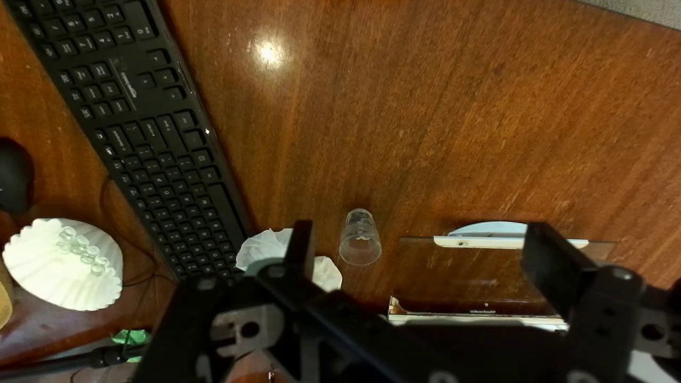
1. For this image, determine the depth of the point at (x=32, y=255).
That's 528 mm.
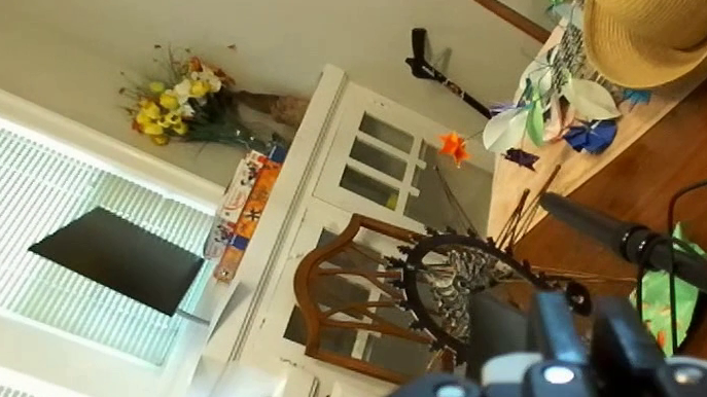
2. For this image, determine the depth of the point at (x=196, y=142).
That's 2673 mm.
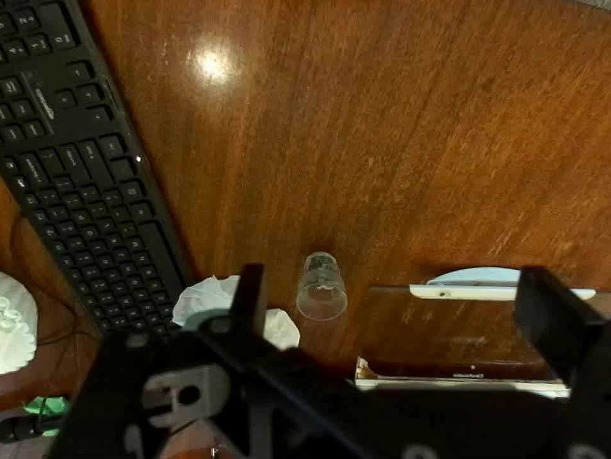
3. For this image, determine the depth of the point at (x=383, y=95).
That's 410 mm.
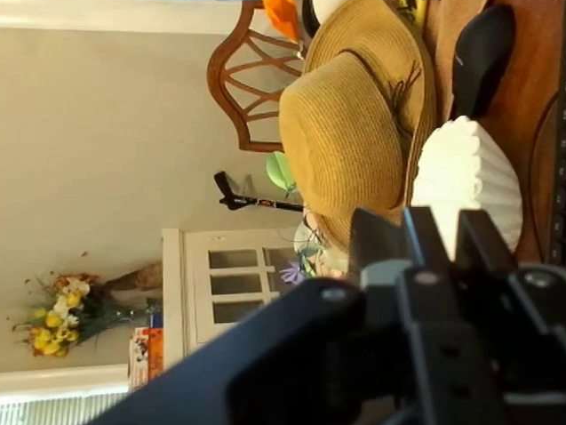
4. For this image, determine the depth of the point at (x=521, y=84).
That's 523 mm.
